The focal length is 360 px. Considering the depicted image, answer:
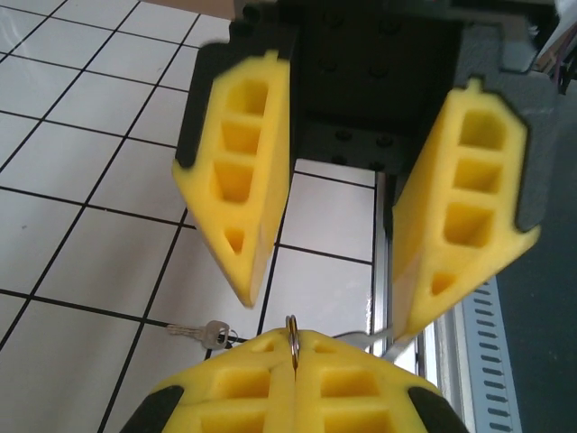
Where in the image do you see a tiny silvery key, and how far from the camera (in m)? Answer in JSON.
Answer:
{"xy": [214, 335], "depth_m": 0.305}

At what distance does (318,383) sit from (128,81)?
0.502m

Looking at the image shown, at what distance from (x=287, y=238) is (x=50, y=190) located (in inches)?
9.80

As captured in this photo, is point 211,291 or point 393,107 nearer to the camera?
point 393,107

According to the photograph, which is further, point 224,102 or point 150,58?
point 150,58

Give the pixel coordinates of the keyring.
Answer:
[293,333]

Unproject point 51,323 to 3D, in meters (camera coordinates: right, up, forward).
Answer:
(-0.197, -0.088, 0.295)

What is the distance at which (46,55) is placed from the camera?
476 millimetres

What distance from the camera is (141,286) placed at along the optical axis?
32.2 centimetres

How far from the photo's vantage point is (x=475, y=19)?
9.8 cm

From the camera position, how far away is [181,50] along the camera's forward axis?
1.699ft

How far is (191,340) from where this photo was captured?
0.301 meters

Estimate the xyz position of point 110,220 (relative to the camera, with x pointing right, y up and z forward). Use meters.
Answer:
(-0.176, -0.002, 0.354)

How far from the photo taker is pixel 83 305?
1.006 feet

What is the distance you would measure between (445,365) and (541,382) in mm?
89

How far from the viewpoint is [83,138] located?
0.407 meters

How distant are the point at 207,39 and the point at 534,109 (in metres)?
0.548

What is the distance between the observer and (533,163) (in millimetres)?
85

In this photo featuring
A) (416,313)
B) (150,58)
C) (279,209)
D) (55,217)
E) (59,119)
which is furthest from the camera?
(150,58)
